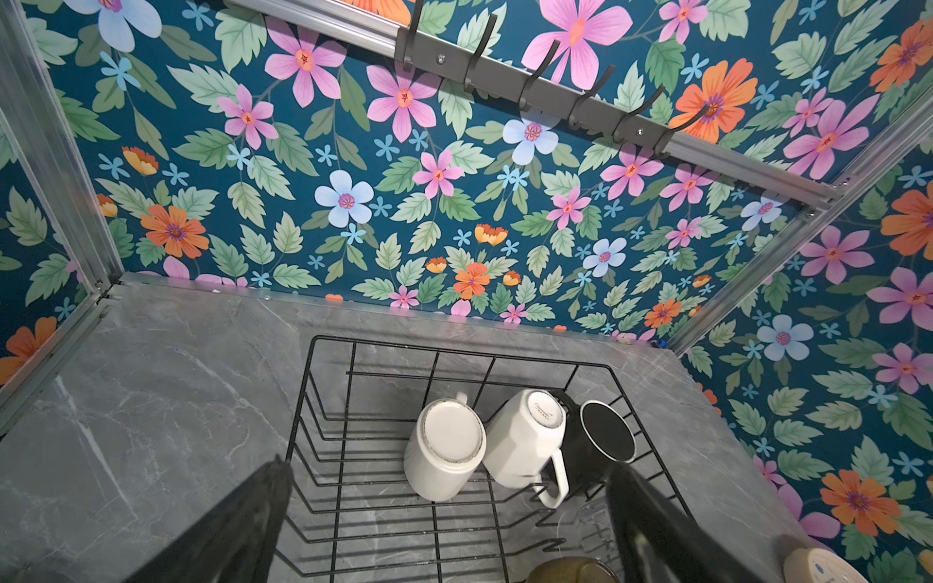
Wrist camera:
If a push sent the white mug at (445, 450) sliding away from the black mug at (597, 444), which direction would it head from the camera's viewpoint, right or left?
left
If the arm is centered on the white mug at (445, 450) and needs to be centered on the black mug at (597, 444), does it move left or right in the camera view?
right
